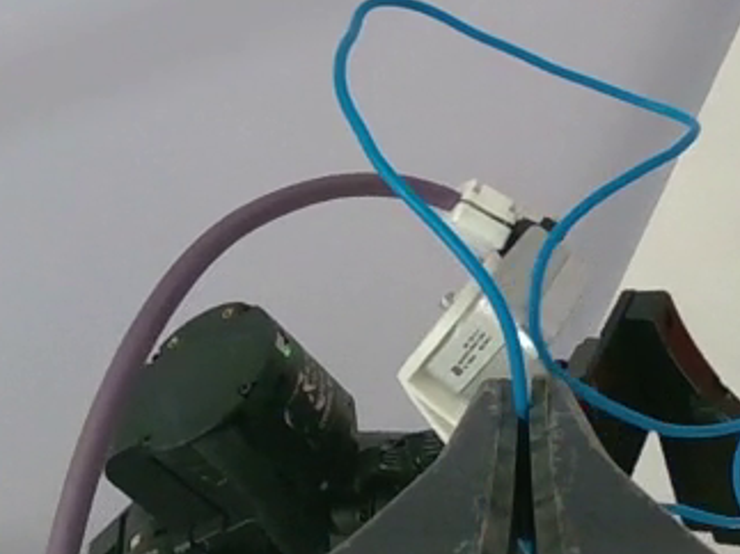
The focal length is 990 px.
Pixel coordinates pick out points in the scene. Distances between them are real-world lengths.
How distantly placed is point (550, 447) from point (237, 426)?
208 millimetres

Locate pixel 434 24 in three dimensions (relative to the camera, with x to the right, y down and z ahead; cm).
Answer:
(5.2, -20.4, 78.9)

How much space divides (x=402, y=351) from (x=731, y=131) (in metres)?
0.33

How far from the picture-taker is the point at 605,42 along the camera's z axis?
850mm

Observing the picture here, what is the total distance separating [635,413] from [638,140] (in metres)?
0.59

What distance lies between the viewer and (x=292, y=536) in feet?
1.08

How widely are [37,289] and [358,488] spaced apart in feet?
1.50

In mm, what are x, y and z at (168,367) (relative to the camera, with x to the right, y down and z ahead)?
(-65, 30, 339)

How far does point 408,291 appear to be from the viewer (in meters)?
0.83

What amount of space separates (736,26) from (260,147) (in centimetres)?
47.1

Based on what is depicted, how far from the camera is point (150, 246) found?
2.454 feet

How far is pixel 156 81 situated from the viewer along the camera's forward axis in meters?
0.73

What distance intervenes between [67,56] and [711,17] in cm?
55.9

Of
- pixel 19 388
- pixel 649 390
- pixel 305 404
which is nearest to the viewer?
pixel 305 404

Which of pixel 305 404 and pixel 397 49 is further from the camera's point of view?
pixel 397 49

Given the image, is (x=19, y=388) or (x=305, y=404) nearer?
(x=305, y=404)

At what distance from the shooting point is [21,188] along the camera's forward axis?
27.98 inches

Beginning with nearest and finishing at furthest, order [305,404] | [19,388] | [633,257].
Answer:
[305,404], [19,388], [633,257]

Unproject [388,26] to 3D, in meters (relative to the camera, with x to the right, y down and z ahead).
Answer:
(0.016, -0.197, 0.777)

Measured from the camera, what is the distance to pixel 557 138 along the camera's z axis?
85.1 cm

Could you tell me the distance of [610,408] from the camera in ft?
1.06

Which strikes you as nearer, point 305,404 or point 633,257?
point 305,404

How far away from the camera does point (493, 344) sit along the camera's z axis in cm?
27.6
